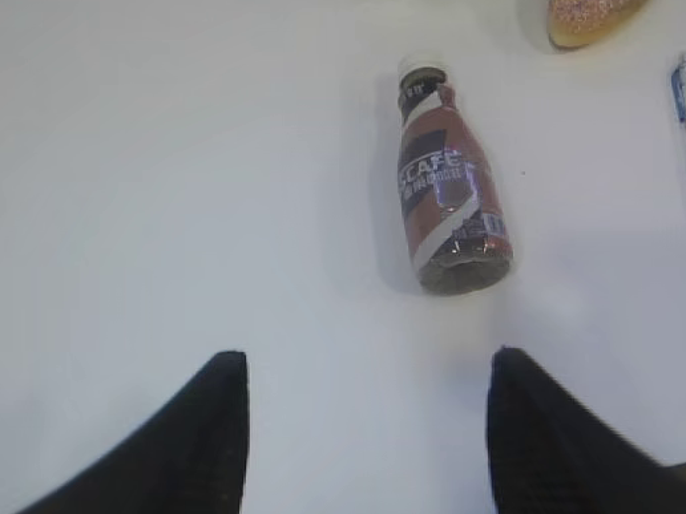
Left/right offset of the pen located at (684, 79) with respect to the end effector, in mm? Tell me briefly.
Answer: About 224 mm to the right, I think.
what's the side-to-side gap from the fingers to the bottle located at (459, 249)
Answer in mm. Tell me briefly.
Answer: Should be 52 mm to the right.
The bottle located at (459, 249): how far in front of the fingers, along the direction the hand points, in mm? Tell me briefly.
Answer: Approximately 222 mm.
